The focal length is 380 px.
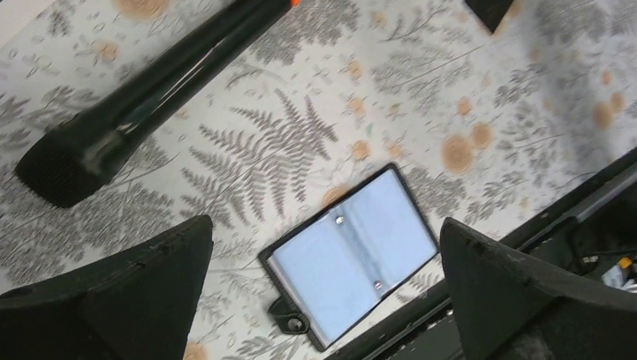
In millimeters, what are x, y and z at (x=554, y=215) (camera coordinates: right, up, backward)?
(287, -44, -451)

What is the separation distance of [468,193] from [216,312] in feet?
0.906

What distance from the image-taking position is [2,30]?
26.0 cm

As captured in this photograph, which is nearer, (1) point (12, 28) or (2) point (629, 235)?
(1) point (12, 28)

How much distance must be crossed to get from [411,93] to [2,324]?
1.215ft

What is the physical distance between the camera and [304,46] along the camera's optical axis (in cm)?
34.1

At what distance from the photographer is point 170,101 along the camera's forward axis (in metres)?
0.267

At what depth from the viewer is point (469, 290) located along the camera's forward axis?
114 mm

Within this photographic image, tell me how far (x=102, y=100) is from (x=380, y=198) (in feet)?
0.765

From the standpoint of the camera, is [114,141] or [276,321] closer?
[114,141]

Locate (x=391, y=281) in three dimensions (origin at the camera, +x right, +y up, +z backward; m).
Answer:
(0.069, -0.094, -0.353)

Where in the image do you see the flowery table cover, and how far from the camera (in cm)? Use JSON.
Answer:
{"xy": [500, 76], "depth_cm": 42.9}

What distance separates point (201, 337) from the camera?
29.6 cm

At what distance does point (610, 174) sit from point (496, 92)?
0.736 feet

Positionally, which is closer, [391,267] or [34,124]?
[34,124]

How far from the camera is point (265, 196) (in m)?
0.320

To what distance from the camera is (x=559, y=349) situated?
0.228 ft

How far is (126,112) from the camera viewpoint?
0.821 ft
